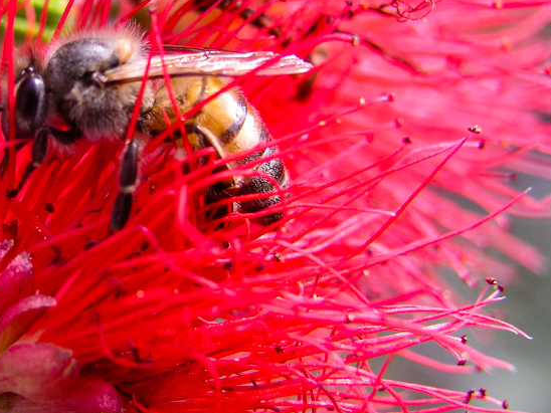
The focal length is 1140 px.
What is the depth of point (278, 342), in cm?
4.8
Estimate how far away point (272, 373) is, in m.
0.048
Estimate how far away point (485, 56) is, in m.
0.060
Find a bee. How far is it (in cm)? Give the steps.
Pixel: (114, 92)
Edge pixels: (14, 77), (273, 147)
Apparent span = sqrt((273 - 14)^2 + (147 - 77)^2) = 268 px
Actual span ≈ 1.2 cm
Depth = focal length * actual span / apparent span = 1140 * 1.2 / 268 = 5.1 cm
